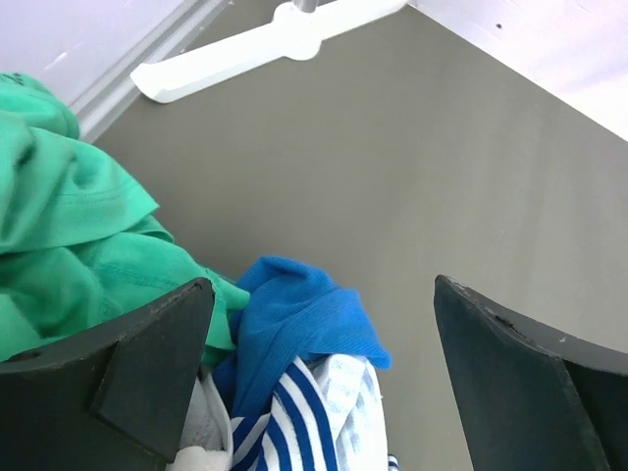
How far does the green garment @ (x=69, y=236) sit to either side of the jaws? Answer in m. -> Left by 0.103 metres.
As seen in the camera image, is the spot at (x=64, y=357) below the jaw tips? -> Yes.
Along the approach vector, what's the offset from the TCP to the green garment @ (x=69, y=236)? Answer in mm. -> About 17 millimetres.
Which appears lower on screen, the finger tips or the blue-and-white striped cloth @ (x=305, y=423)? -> The blue-and-white striped cloth @ (x=305, y=423).
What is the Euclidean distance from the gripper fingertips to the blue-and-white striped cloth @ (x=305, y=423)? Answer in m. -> About 0.057 metres.
